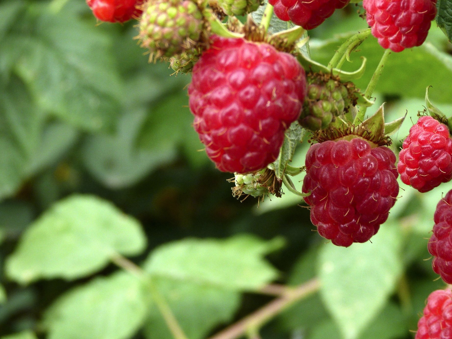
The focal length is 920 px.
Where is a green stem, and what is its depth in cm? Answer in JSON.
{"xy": [371, 86], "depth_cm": 16.3}
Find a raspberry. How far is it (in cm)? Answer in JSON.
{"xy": [245, 101], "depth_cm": 14.3}
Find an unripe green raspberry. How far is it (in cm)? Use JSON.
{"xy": [325, 101], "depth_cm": 14.8}
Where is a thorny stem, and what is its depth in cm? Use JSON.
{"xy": [159, 302], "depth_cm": 38.9}
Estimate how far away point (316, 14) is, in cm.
15.0
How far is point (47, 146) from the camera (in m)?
0.48
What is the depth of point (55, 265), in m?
0.42
